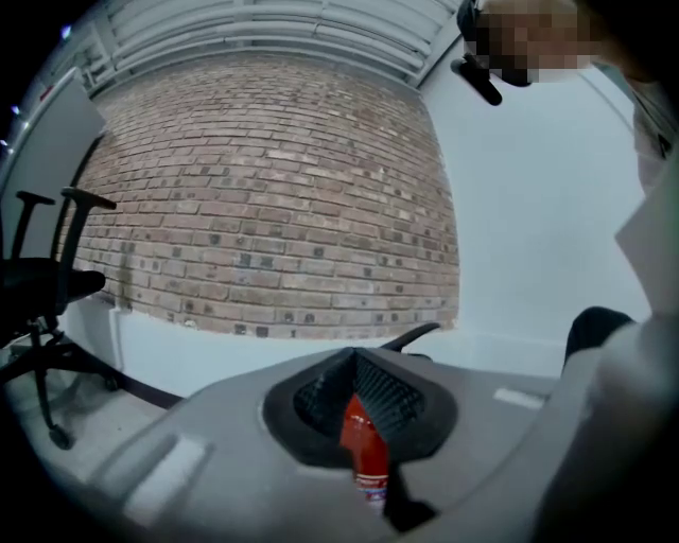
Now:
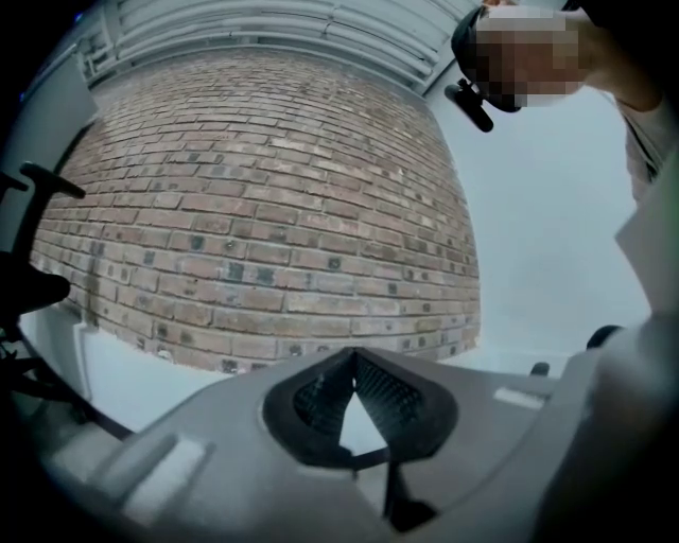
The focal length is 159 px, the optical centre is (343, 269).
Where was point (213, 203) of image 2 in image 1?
[225, 208]
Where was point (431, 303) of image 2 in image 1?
[404, 286]
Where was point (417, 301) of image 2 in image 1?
[390, 283]
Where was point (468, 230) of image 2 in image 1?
[450, 221]
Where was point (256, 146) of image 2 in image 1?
[255, 159]
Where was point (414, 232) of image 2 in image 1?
[390, 225]
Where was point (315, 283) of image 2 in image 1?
[304, 267]
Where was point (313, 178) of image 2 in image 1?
[302, 184]
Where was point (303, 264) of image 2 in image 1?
[295, 253]
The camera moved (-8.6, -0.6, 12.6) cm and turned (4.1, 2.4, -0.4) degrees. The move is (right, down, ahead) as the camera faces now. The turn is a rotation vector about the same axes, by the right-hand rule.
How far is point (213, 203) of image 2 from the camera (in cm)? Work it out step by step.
Match in image 1: (225, 208)
Lens distortion: too large to triangulate
Depth ≈ 34.6 cm
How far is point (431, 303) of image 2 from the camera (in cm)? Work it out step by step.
Match in image 1: (404, 286)
Lens distortion: too large to triangulate
Depth ≈ 52.9 cm
